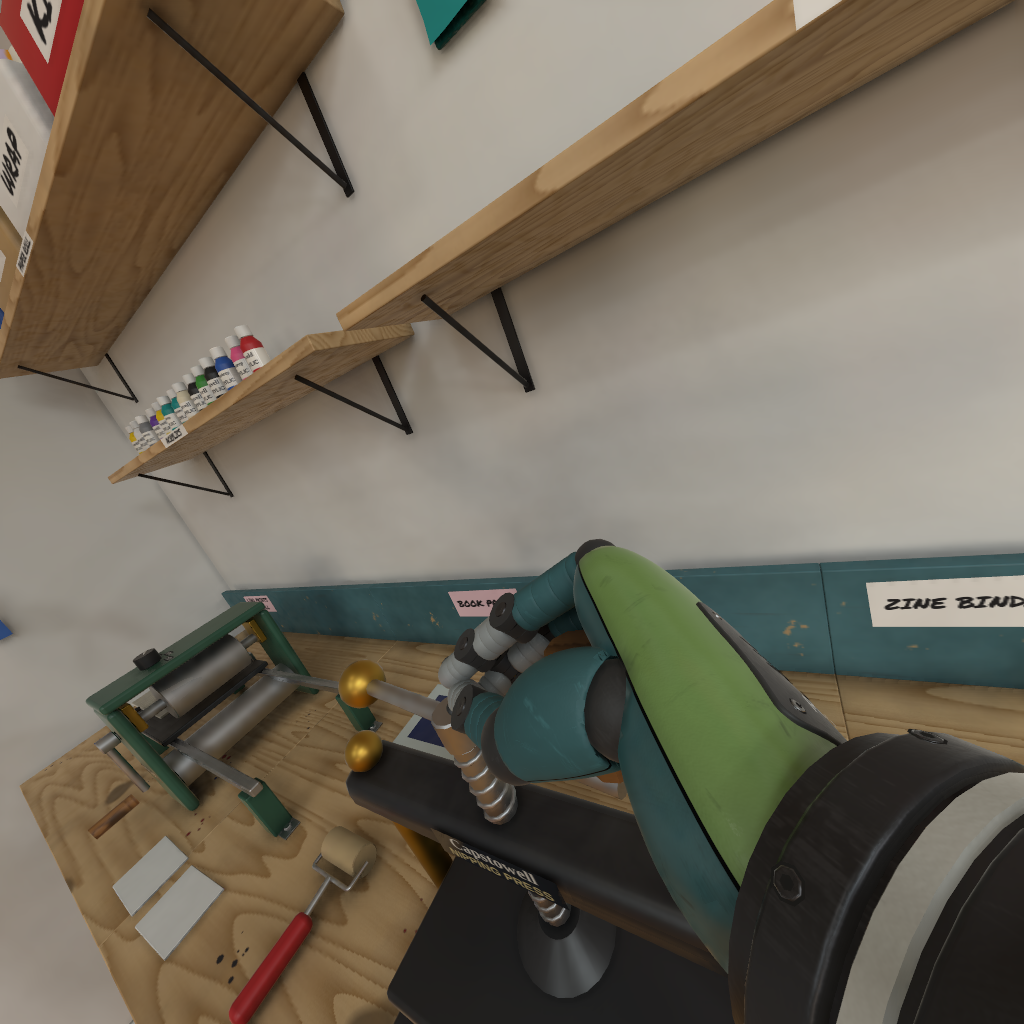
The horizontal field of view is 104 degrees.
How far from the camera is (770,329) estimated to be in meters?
0.427

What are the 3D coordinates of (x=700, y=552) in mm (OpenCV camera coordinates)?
(271, 58, 577)

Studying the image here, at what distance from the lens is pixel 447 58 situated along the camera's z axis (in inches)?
17.78

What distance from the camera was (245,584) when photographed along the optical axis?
1.414 m

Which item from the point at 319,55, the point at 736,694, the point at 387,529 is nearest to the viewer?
the point at 736,694

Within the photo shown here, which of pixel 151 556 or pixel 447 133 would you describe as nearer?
pixel 447 133

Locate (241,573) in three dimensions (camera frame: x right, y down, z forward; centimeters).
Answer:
(-93.5, 21.2, 138.7)

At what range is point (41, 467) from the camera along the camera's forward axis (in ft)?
3.799

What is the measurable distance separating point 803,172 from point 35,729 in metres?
1.938

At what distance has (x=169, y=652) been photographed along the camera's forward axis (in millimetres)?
756

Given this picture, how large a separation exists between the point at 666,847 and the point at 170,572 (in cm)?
176.6

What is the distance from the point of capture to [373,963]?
417 millimetres

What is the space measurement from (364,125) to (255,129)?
0.199 m

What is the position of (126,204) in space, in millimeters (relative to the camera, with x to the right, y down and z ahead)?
(-606, -483, 631)

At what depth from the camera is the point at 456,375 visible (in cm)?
63.2

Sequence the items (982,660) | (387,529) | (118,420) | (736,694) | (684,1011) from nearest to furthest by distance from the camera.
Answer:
1. (736,694)
2. (684,1011)
3. (982,660)
4. (387,529)
5. (118,420)

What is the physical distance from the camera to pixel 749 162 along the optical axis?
0.379m

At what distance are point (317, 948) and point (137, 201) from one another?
106.2 centimetres

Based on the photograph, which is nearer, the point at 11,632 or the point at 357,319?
the point at 357,319

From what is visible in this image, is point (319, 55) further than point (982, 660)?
Yes

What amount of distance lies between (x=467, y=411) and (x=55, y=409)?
140.4 centimetres

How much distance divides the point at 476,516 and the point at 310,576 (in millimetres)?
685

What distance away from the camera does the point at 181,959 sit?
1.608 ft
